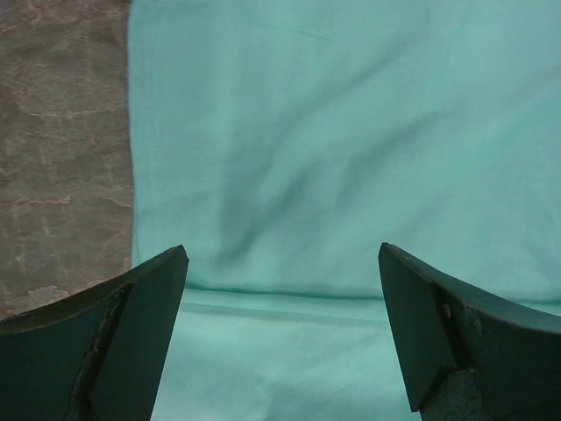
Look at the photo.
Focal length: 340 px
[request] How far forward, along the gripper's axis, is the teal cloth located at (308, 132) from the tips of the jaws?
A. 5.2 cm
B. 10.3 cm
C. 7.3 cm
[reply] B
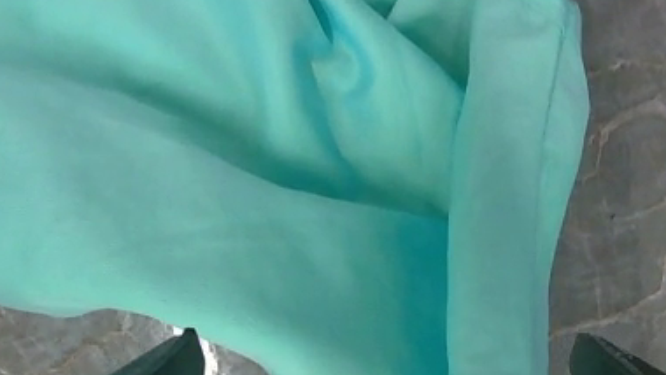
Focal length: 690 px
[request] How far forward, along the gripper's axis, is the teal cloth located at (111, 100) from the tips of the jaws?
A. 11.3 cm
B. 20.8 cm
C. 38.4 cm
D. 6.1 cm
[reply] A
